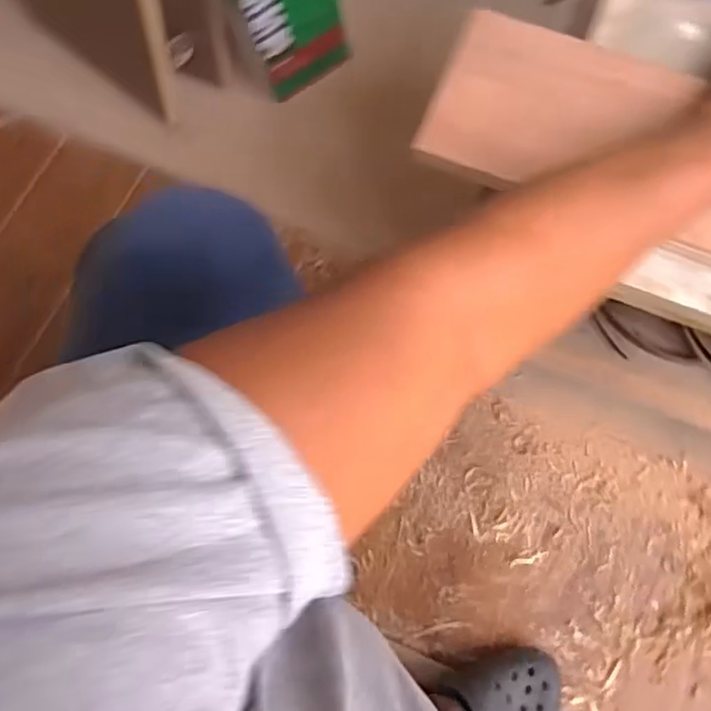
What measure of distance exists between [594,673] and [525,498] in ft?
0.707

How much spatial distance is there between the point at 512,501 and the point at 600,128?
22.12 inches

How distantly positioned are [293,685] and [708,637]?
27.56 inches

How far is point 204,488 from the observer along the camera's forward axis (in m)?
0.169

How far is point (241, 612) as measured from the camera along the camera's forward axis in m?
0.170

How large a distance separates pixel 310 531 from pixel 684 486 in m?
0.780

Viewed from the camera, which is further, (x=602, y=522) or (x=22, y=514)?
(x=602, y=522)

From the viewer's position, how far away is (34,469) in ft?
0.514

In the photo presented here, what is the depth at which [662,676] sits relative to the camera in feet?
2.507

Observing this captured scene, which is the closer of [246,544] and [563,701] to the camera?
[246,544]

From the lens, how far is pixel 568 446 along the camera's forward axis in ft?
2.765

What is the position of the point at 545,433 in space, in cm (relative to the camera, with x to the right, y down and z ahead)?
(26.4, 10.5, 85.1)

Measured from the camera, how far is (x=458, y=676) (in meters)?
0.739

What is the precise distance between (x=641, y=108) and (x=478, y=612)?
64.5 centimetres

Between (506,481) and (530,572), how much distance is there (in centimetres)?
11.5

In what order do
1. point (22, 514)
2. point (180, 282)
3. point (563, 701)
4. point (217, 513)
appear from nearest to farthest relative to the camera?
point (22, 514) < point (217, 513) < point (180, 282) < point (563, 701)

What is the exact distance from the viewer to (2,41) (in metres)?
1.097

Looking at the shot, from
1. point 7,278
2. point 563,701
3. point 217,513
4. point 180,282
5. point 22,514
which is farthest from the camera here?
point 7,278

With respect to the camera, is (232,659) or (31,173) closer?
(232,659)

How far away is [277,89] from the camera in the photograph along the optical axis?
0.999 metres

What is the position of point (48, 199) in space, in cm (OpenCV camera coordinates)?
(-46.9, -24.7, 102.9)

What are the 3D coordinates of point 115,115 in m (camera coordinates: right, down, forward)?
(-0.412, -0.423, 1.126)

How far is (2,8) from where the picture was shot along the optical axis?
3.596 feet
